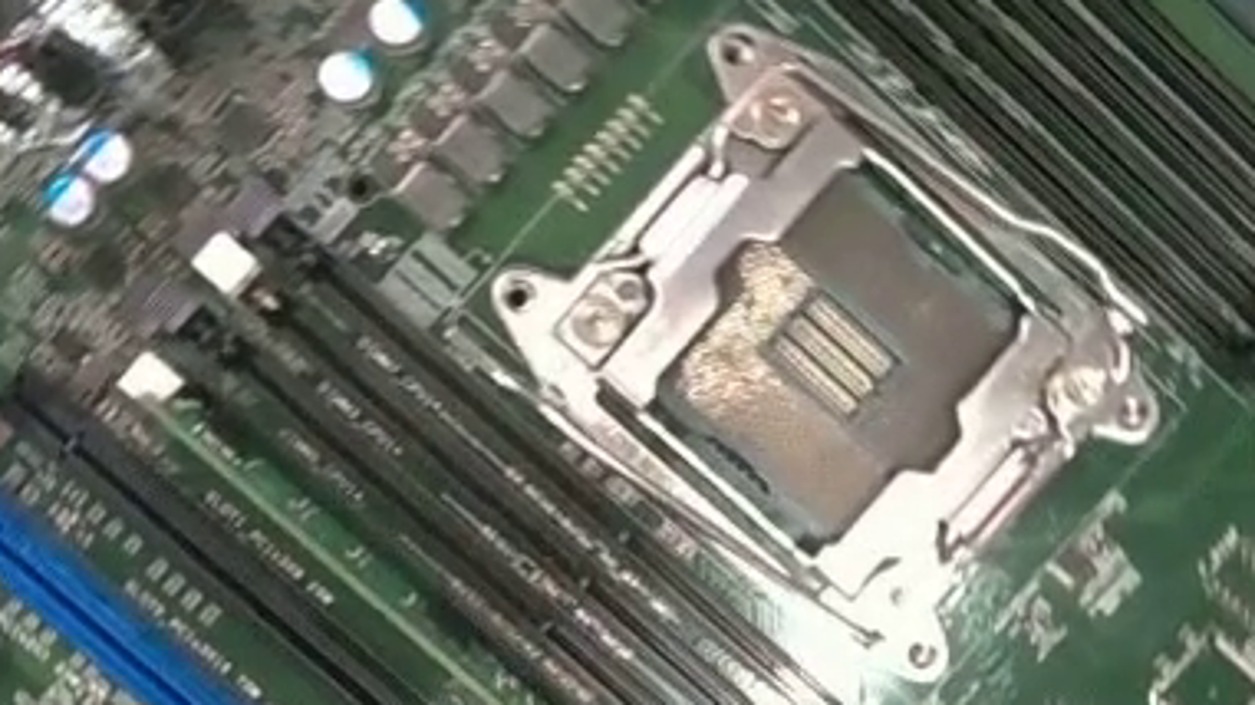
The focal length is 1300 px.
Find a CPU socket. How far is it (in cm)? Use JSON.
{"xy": [831, 347], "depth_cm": 22.4}
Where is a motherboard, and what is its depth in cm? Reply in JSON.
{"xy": [548, 225], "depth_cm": 22.3}
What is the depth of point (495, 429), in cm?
21.9
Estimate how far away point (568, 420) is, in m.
0.22
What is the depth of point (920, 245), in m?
0.23
